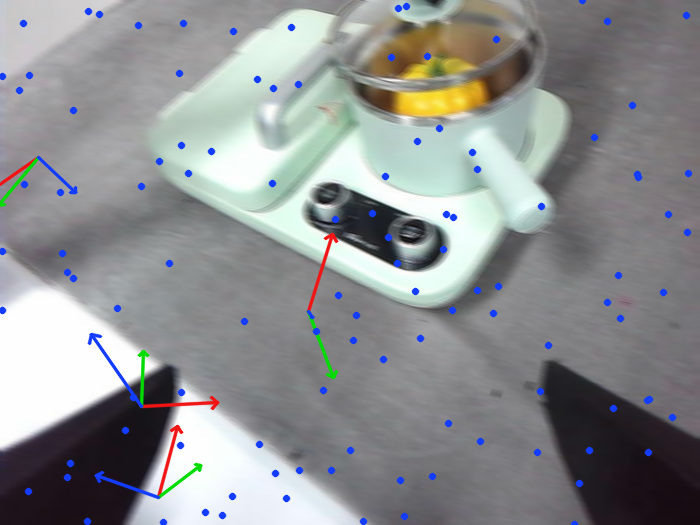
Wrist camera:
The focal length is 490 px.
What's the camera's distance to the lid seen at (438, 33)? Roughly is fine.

Along the camera's viewing axis, the lid seen at (438, 33) is 42 cm out.

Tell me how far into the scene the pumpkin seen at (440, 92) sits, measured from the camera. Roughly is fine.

In camera coordinates, the pumpkin seen at (440, 92) has a depth of 42 cm.

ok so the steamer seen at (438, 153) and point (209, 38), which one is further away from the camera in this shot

Of the steamer seen at (438, 153) and point (209, 38), the more distant from the viewpoint is point (209, 38).

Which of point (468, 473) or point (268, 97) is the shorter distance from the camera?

For point (468, 473) versus point (268, 97), closer to the camera is point (468, 473).

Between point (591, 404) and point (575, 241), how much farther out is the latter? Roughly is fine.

Depth-wise, point (575, 241) exceeds point (591, 404) by 35 cm.

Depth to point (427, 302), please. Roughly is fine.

From where the picture was taken, point (427, 302) is about 39 cm away.

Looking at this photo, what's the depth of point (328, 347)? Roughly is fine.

In this image, the depth of point (328, 347) is roughly 43 cm.

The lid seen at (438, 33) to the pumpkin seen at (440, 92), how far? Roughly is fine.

In the real scene, the lid seen at (438, 33) and the pumpkin seen at (440, 92) are separated by 5 cm, point to point.

